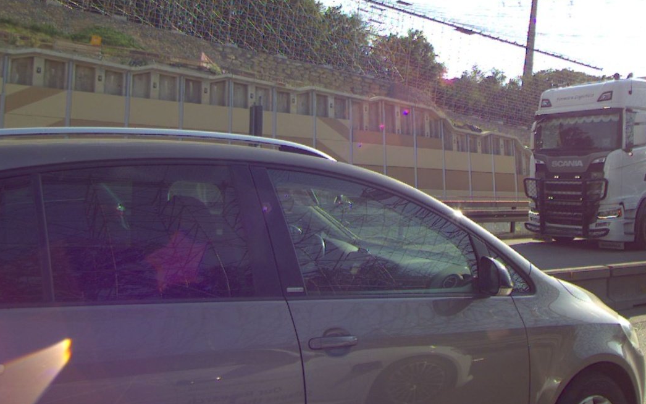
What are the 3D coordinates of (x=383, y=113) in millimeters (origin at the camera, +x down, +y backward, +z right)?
(-10151, -71869, 7149)

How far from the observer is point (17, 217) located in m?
2.34

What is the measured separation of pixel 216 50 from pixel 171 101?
24259mm

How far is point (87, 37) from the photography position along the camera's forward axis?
63.4m

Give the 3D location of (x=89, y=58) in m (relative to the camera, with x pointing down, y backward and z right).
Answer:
(-11.84, -51.44, -20.11)

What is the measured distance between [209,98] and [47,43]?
16.1m

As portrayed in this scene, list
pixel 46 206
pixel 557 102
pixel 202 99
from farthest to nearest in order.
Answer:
pixel 202 99
pixel 557 102
pixel 46 206

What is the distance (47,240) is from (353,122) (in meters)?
67.1

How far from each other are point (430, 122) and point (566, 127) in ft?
202

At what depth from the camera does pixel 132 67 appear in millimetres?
53783

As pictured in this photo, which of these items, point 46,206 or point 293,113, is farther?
point 293,113

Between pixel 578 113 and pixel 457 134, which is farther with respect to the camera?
pixel 457 134

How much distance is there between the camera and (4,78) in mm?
47238

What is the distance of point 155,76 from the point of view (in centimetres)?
5521

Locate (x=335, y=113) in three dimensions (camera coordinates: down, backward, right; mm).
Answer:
(-9371, -66430, 1241)

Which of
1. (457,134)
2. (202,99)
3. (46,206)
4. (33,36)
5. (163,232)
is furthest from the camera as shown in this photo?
(457,134)

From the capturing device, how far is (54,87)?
49.4 metres

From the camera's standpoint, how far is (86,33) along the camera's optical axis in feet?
210

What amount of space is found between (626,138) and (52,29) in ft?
204

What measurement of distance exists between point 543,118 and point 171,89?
46.4 metres

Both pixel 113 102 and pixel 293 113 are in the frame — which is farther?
pixel 293 113

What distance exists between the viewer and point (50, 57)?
50238mm

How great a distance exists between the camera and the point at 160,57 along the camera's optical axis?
57.0 m
